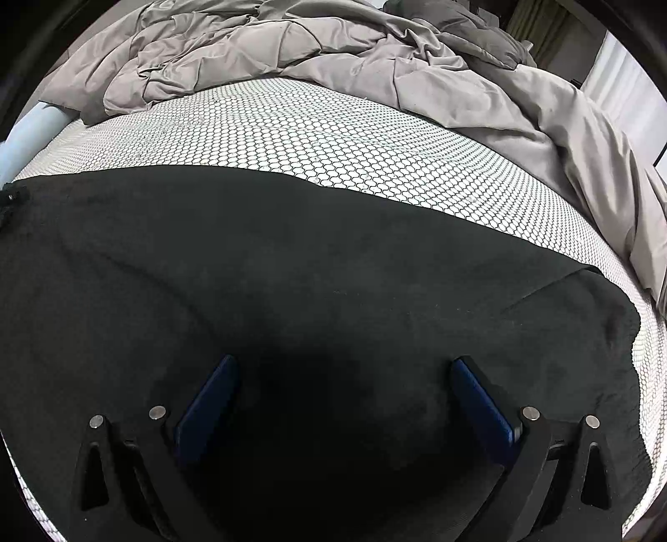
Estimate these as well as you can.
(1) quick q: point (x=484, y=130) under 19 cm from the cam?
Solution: No
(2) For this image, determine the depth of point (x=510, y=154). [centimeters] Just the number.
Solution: 33.0
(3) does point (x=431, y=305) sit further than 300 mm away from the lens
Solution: No
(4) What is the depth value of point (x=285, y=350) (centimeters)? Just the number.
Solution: 11.3
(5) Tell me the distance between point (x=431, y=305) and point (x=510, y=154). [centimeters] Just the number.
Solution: 38.8
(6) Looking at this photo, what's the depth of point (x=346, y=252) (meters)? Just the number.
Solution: 0.146
